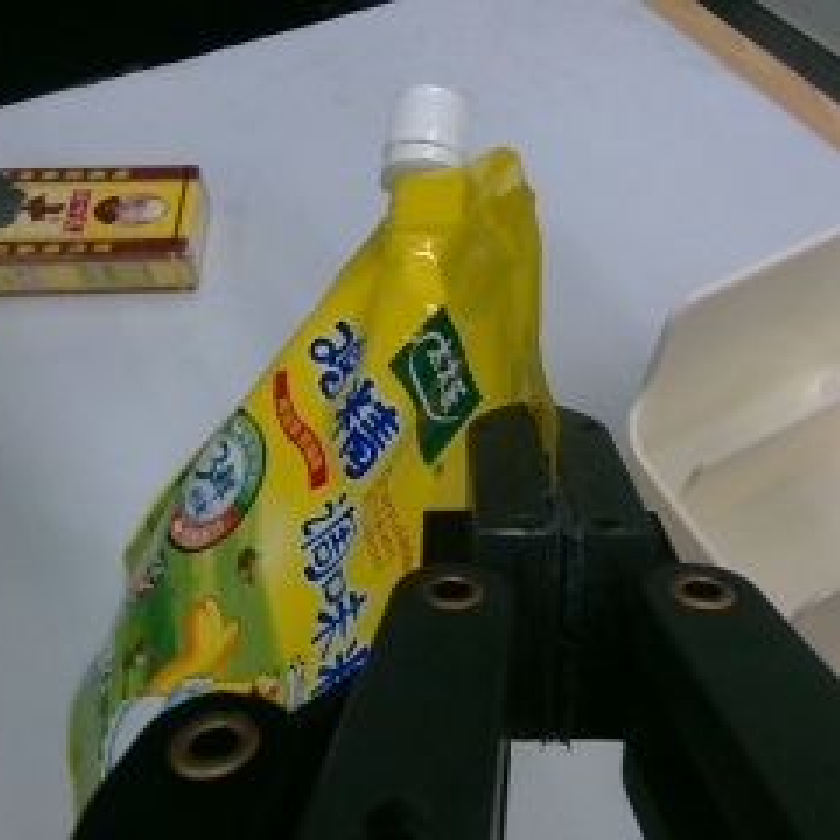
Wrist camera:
<question>A gripper sweeps horizontally across the image from the right edge to the left edge. Which does it pass first, the yellow spout pouch or the white cap at <432, 117>?</question>
<answer>the white cap</answer>
<question>Would shifting the white cap at <432, 117> a little to the left in the picture bring it closer to the yellow spout pouch there?</question>
<answer>yes</answer>
